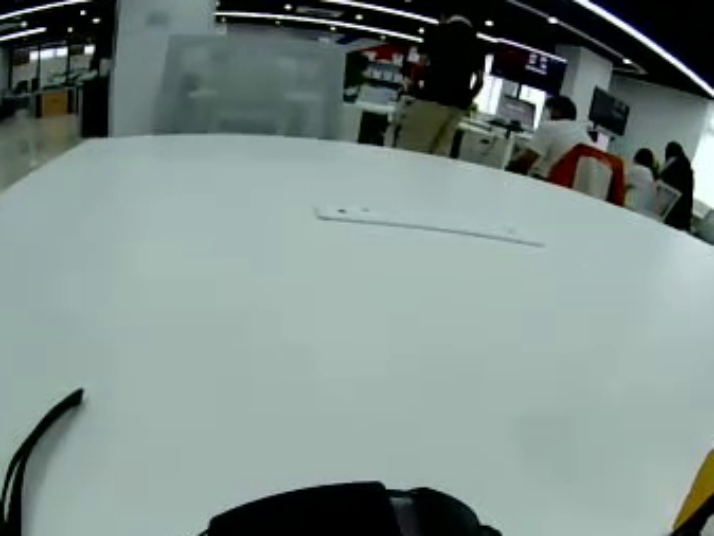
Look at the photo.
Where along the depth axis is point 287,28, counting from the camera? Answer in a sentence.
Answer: Measured from the camera, point 287,28 is 609.3 cm away.
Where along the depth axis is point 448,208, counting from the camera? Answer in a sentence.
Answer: Measured from the camera, point 448,208 is 62.7 cm away.
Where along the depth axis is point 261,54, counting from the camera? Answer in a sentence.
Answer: Measured from the camera, point 261,54 is 106.7 cm away.
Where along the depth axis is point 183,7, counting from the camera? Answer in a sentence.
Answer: Measured from the camera, point 183,7 is 504.8 cm away.
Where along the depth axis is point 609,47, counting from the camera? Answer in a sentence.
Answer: Measured from the camera, point 609,47 is 527.2 cm away.
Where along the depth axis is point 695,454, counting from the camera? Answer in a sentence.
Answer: Measured from the camera, point 695,454 is 22.3 cm away.
